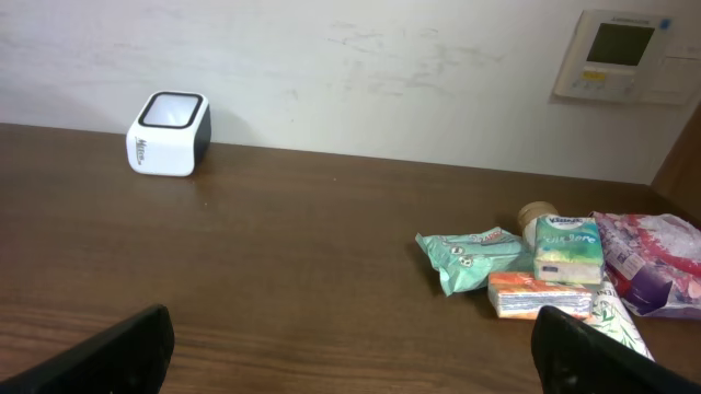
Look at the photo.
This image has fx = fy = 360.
- Distance between end-effector fingertips and the teal packet located at x=473, y=255 in inches? Return JSON.
- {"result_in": 11.0}
